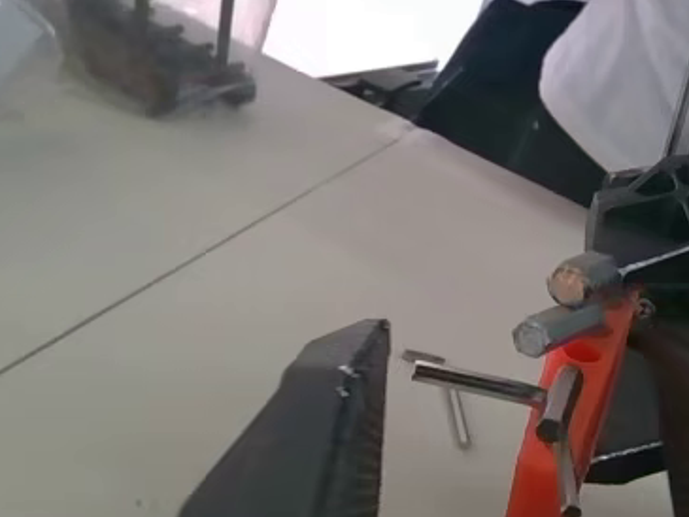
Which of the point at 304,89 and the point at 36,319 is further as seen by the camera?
the point at 304,89

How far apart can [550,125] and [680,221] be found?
0.626 meters

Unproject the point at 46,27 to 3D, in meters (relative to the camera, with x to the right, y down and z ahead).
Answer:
(-0.181, -0.142, 0.494)

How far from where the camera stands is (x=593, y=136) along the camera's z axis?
27.34 inches

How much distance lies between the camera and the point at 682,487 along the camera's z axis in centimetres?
8.2

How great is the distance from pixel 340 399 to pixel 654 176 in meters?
0.101

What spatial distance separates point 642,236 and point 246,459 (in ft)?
0.338

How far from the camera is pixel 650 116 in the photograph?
663 millimetres

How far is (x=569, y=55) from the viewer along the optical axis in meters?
0.707

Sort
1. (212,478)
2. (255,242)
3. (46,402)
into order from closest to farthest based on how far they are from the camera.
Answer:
(212,478) → (46,402) → (255,242)

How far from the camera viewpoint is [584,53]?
27.35 inches

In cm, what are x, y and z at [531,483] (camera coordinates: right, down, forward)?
(2.5, 3.0, 9.6)

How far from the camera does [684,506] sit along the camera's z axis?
0.267 feet

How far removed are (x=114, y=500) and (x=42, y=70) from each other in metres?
0.325

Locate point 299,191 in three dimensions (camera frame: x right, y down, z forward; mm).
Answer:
(-31, -47, 543)

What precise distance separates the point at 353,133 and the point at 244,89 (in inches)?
4.15

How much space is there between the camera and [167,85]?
57.0cm

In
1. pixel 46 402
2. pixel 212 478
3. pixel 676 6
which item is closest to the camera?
pixel 212 478

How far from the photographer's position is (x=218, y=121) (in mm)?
606

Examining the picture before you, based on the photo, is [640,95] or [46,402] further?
[640,95]

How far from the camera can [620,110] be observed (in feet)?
2.218

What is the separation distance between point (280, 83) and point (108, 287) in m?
0.392

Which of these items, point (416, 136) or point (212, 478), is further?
point (416, 136)
